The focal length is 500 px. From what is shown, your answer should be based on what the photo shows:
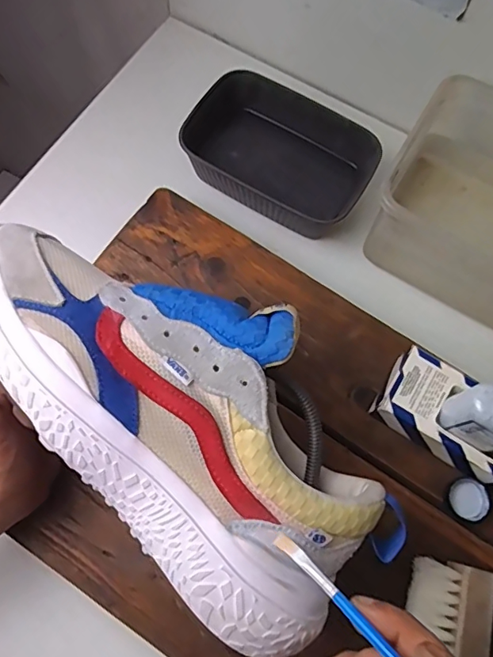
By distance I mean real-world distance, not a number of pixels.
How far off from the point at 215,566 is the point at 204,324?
0.127 metres

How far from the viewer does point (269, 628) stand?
0.252 meters

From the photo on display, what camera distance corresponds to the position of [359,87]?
0.522 meters

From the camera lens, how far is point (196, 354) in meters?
0.276

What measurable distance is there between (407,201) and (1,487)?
40.1 cm

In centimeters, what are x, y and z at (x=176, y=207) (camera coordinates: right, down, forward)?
(-6.0, -10.4, 43.1)

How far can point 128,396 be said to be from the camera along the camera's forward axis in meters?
0.265

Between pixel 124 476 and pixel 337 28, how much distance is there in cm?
45.4

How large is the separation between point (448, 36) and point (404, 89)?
6.0 centimetres

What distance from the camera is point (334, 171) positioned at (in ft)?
1.607

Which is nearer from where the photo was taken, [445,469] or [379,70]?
[445,469]

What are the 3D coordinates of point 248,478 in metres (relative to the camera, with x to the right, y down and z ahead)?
(0.001, 0.080, 0.266)

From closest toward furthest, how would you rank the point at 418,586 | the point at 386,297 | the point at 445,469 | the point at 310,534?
the point at 310,534 < the point at 418,586 < the point at 445,469 < the point at 386,297

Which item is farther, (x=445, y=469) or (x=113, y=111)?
(x=113, y=111)

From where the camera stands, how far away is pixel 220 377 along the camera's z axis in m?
0.272

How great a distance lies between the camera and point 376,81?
1.675 feet

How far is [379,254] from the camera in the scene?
0.442 meters

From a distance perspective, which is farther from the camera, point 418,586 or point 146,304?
point 418,586

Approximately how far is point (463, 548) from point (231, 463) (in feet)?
0.658

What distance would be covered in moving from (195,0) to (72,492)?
0.501m

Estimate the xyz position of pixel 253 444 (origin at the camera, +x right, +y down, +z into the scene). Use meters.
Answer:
(0.004, 0.062, 0.267)

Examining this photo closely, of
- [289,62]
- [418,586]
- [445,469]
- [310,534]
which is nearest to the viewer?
[310,534]

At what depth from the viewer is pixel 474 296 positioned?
1.454ft
